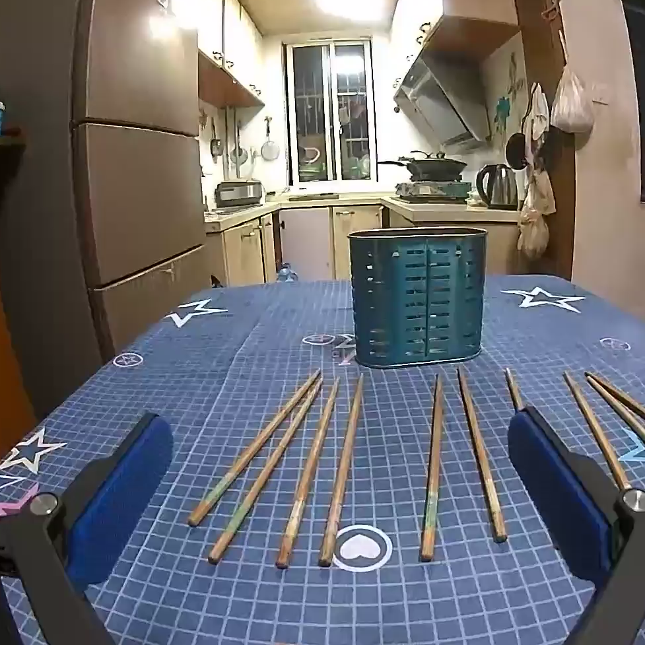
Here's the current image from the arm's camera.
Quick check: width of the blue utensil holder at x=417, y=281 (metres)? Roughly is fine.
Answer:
0.14 metres
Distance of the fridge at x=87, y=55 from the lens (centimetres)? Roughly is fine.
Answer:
59 centimetres
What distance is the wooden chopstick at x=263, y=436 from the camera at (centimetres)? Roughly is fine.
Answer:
31 centimetres
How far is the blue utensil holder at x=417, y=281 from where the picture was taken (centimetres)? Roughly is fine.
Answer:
41 centimetres
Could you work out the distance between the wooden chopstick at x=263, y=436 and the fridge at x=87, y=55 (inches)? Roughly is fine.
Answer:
32 inches
